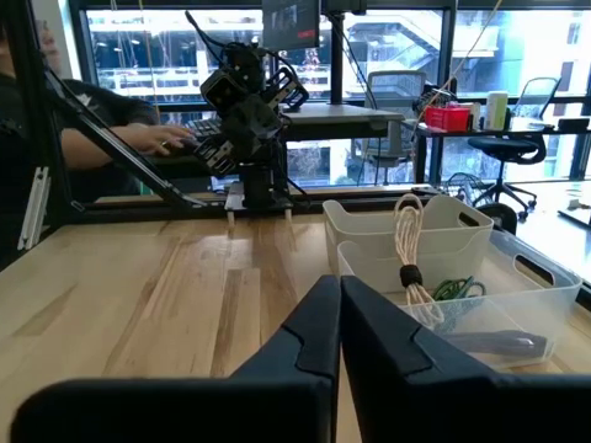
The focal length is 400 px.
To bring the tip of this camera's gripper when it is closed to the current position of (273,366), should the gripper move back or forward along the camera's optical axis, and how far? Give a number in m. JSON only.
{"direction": "back", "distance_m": 0.048}

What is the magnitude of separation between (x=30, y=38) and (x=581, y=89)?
4.681 meters

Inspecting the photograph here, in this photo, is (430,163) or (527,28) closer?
(430,163)

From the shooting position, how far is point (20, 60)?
64.0 cm

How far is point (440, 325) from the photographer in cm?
32.8

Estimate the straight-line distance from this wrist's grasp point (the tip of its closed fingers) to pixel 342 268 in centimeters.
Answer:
30.2

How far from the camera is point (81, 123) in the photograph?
2.271ft

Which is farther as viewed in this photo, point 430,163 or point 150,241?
point 430,163

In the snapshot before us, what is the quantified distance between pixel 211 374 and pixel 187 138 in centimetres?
78.5

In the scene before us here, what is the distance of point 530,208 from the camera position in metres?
3.292

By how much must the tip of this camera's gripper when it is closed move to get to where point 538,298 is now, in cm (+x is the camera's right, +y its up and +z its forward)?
(19.6, -4.7, 22.8)

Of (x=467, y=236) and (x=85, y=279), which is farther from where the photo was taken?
(x=85, y=279)

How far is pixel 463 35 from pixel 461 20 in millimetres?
129

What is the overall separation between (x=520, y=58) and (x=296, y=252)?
4.127 metres

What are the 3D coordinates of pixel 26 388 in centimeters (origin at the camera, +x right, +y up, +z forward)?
(-23.1, -14.3, 34.5)

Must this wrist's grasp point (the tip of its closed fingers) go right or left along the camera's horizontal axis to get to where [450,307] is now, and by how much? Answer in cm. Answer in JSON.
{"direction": "right", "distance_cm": 11.2}

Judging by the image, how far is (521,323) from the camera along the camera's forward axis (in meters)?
0.342

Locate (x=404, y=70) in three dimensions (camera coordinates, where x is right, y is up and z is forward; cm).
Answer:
(85.5, 118.0, 310.5)

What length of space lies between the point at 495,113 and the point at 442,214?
201.5 cm

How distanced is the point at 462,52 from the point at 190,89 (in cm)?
250.0

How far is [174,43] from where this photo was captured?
3415mm

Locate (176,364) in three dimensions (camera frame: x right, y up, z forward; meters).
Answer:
(-0.110, -0.133, 0.371)

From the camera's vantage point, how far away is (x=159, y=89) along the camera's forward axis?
351.3 cm

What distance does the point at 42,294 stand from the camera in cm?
50.0

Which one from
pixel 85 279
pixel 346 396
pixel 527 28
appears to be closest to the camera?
pixel 346 396

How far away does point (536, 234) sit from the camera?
9.365 feet

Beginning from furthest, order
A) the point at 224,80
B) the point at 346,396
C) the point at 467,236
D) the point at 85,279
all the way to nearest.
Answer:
the point at 224,80
the point at 85,279
the point at 467,236
the point at 346,396
